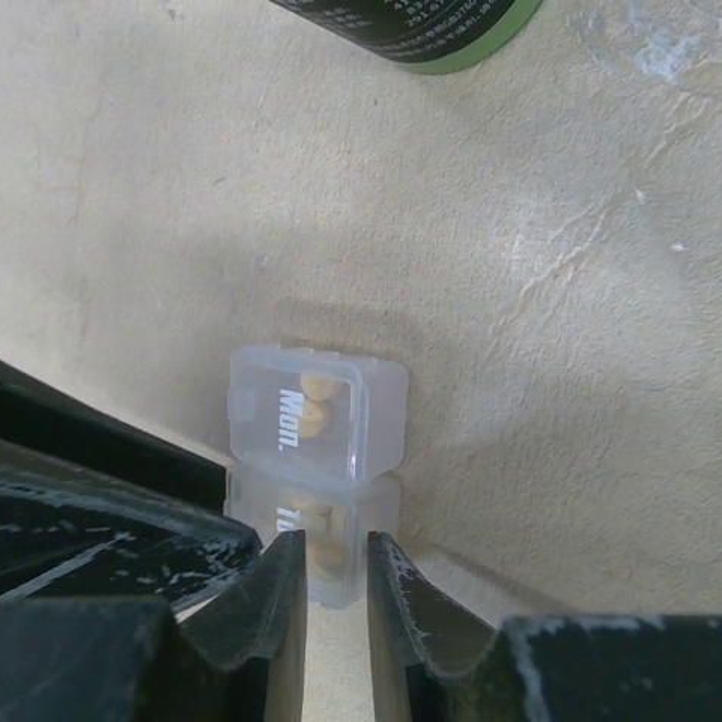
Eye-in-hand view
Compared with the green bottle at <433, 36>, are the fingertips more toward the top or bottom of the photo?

bottom

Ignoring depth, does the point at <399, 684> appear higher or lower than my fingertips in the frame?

lower

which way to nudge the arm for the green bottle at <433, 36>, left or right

right

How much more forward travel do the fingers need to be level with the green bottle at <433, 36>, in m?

0.050

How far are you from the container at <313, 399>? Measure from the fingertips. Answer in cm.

3.0

